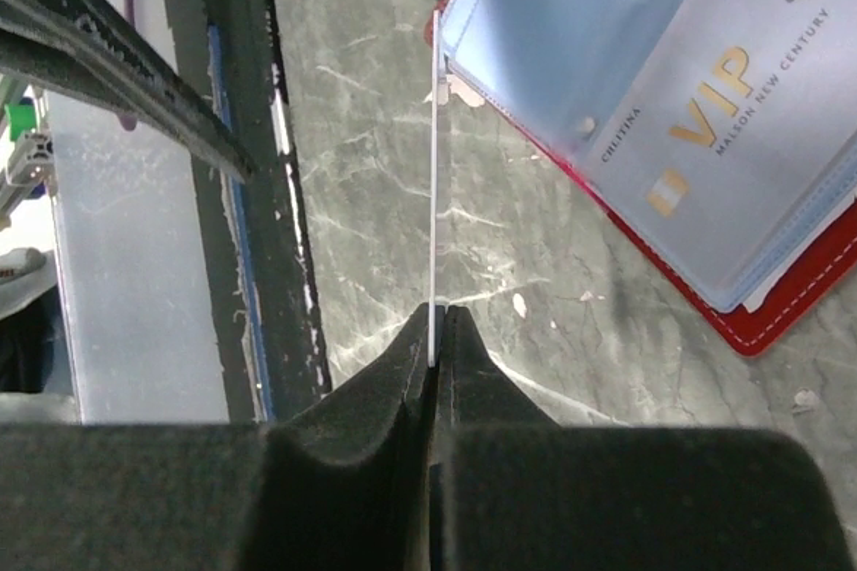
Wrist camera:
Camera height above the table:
16.8 cm
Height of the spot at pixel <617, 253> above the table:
0.0 cm
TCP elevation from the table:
6.9 cm
